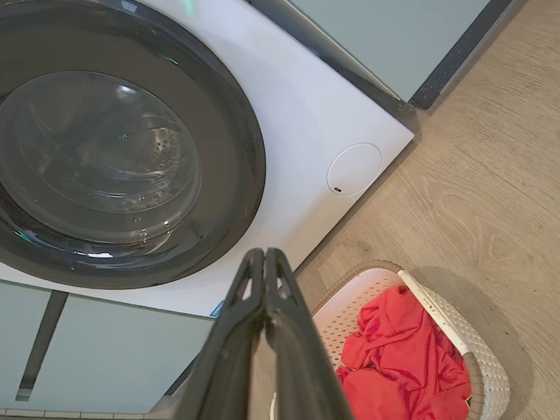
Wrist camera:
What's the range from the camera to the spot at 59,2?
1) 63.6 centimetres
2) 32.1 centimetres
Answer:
2
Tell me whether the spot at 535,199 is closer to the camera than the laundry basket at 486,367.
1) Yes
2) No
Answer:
2
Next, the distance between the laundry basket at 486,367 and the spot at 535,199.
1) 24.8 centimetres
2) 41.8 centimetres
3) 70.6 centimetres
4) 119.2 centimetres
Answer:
1
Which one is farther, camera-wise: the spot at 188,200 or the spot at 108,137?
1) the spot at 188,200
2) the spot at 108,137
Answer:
1
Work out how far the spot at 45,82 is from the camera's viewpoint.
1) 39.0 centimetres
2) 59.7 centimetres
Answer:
1
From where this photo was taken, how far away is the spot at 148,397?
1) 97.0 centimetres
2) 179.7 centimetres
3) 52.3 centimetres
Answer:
1
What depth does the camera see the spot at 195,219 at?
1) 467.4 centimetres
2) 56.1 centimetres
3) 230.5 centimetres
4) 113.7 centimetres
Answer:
2
